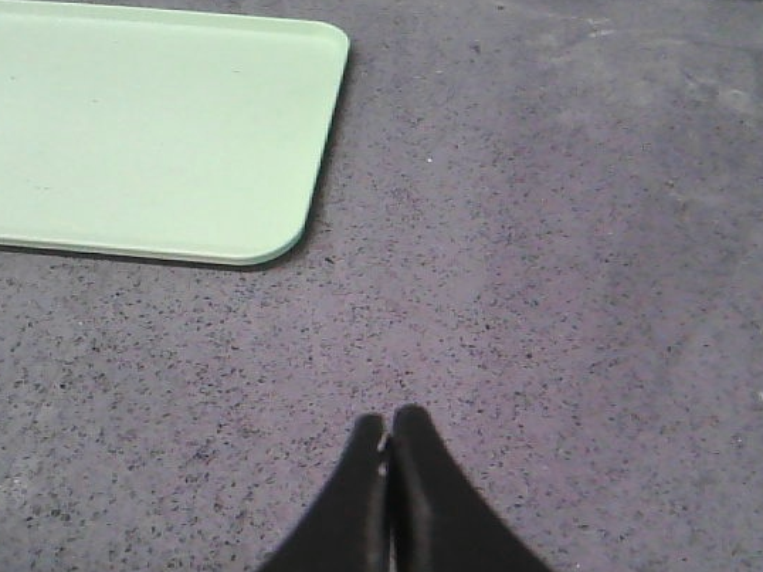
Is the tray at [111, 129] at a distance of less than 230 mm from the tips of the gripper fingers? No
